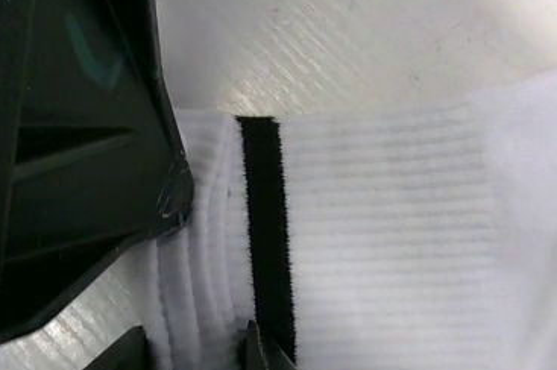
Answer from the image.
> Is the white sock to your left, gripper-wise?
no
